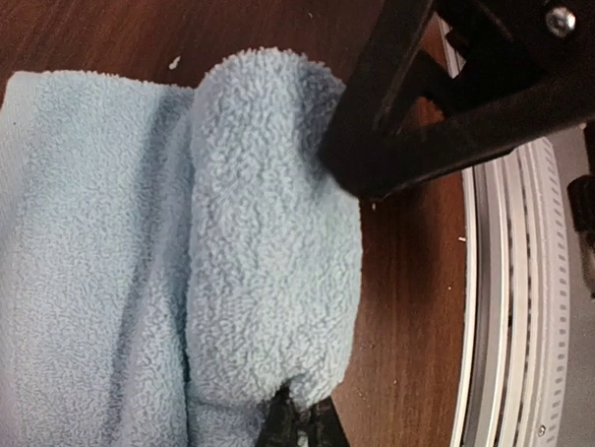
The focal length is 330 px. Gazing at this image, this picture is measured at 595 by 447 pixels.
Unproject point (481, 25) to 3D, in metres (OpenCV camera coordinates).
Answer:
(0.064, -0.070, 0.089)

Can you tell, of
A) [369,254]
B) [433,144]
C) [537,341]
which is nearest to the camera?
[433,144]

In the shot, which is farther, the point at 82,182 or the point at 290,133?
the point at 82,182

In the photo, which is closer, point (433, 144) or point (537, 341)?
point (433, 144)

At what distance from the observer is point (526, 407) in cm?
18.3

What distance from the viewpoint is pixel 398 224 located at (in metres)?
0.165

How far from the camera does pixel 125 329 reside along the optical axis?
10.0 cm

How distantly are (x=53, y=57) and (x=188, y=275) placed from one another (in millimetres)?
122

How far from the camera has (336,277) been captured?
0.090 metres

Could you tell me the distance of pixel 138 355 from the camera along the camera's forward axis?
94mm

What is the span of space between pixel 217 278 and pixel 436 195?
0.145 m

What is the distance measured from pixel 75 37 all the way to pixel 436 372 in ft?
0.827

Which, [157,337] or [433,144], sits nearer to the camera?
[433,144]

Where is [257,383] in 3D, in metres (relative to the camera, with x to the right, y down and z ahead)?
(-0.011, 0.042, 0.080)

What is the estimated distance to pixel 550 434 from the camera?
19.0cm

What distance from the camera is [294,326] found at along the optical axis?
83 mm

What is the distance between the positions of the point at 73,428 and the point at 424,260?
17.9 centimetres

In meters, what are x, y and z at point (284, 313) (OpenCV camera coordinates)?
(-0.003, 0.023, 0.083)

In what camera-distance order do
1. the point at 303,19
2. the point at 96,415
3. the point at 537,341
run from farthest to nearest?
the point at 537,341, the point at 303,19, the point at 96,415

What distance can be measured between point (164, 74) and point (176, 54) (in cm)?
1.3

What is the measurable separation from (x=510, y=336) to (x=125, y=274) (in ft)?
0.767

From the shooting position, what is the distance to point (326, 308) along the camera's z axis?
88 millimetres

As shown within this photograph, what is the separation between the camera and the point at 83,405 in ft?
0.288
